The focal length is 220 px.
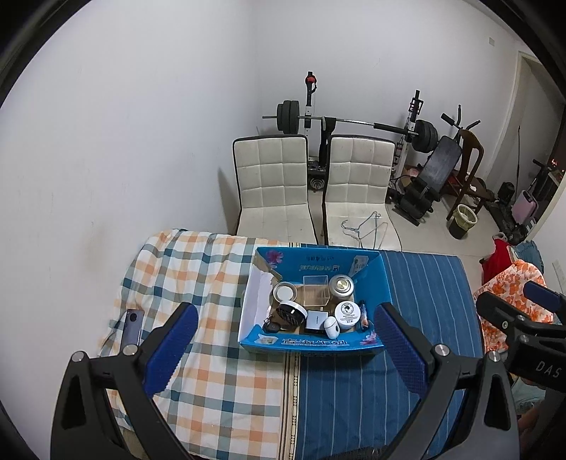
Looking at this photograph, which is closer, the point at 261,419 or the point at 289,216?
the point at 261,419

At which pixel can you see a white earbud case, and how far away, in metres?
(330, 327), 0.473 metres

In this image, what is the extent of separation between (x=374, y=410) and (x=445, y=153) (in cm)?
208.1

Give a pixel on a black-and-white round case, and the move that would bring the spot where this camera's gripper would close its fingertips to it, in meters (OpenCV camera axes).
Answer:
(289, 311), offset (0.010, 0.135, 0.369)

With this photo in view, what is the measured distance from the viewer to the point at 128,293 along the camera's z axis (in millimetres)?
546

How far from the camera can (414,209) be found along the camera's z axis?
5.541 ft

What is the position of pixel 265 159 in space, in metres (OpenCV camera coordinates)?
(-0.104, -0.431, 1.102)

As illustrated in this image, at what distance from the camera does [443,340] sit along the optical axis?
476 millimetres

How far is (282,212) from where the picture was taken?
4.115 feet

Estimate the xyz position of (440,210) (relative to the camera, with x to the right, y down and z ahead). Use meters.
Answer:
(1.654, -0.320, 1.879)

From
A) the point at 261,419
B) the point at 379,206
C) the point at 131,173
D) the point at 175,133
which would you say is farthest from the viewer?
the point at 379,206

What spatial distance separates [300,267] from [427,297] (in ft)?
1.394

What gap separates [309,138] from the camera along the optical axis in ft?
6.516

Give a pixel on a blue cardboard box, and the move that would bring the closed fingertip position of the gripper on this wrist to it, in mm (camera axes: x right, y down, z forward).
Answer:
(383,279), offset (245, 61, 366)

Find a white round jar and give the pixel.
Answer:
(347, 311)

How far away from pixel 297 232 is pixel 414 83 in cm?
198.2

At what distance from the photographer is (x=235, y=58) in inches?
42.49

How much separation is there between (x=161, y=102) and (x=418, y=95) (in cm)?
196.5

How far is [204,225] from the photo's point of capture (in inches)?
44.32

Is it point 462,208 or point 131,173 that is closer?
point 131,173

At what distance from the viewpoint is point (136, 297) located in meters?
0.553

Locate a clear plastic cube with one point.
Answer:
(314, 291)

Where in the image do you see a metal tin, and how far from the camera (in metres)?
[341,286], 0.536 metres
